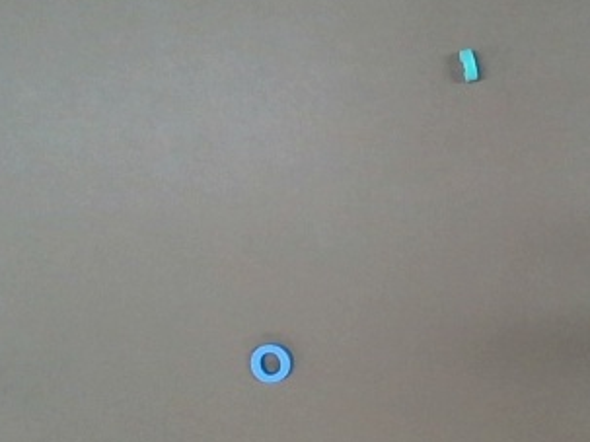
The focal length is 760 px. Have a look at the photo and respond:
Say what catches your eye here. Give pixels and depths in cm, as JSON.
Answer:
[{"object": "small teal letter", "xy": [468, 67], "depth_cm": 56.6}]

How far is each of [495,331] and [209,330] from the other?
9.29 inches

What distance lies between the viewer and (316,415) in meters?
0.629

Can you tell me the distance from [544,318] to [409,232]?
13.0cm

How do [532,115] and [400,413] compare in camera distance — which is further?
[400,413]

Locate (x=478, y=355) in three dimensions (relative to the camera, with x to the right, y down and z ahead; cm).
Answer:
(15.0, 11.0, 60.2)

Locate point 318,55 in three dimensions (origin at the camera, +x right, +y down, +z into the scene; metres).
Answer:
(0.020, -0.131, 0.604)

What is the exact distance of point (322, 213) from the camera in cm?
61.4

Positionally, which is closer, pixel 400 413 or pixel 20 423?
pixel 400 413

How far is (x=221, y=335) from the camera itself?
637 mm

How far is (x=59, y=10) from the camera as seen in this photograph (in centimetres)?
63.6

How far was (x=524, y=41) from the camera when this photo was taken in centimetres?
57.5

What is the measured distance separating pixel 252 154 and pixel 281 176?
0.029 m

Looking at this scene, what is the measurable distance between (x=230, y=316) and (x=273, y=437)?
108mm

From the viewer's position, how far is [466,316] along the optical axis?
1.970 feet

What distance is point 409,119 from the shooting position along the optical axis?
1.954 feet

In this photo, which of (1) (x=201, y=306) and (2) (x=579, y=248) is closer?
(2) (x=579, y=248)

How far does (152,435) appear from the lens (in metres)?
0.655
